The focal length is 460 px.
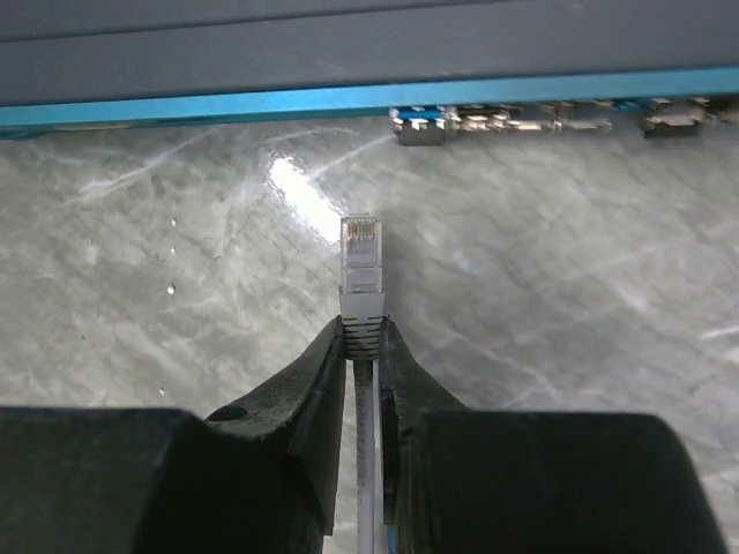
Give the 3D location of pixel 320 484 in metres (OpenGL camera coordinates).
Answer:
(-0.011, -0.041, -0.088)

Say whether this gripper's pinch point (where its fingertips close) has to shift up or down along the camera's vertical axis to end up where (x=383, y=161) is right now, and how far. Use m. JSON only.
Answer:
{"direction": "up", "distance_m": 0.056}

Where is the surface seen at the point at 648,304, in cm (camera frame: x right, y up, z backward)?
(8.9, -1.0, -14.8)

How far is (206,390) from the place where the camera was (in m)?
0.18

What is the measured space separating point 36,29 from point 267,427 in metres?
0.12

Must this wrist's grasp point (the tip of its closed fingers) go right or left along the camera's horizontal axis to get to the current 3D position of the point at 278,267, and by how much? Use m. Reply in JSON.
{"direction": "left", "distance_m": 0.031}

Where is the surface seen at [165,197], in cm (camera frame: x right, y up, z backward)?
(-7.7, 2.8, -16.5)

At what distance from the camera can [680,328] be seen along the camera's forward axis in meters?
0.15

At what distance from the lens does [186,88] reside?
0.365ft

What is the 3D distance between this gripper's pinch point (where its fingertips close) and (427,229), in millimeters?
40

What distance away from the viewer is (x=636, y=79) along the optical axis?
3.79 inches

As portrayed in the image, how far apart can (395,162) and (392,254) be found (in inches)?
1.22

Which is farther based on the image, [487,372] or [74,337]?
[74,337]

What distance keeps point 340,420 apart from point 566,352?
0.08 m

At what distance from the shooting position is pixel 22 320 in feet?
0.61

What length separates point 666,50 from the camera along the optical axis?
0.09m

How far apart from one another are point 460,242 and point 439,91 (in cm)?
6.0

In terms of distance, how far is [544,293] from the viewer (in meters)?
0.15

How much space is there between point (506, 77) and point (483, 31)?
0.01 metres

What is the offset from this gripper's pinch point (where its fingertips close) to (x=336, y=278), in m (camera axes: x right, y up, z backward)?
(-0.010, 0.017, -0.013)

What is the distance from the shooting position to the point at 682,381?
0.15m

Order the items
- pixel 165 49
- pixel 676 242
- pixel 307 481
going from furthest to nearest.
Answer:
pixel 676 242, pixel 165 49, pixel 307 481

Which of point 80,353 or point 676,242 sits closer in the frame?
point 676,242

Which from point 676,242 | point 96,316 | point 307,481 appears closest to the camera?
point 307,481

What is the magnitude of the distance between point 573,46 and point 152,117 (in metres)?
0.10

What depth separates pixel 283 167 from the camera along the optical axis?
0.15 m
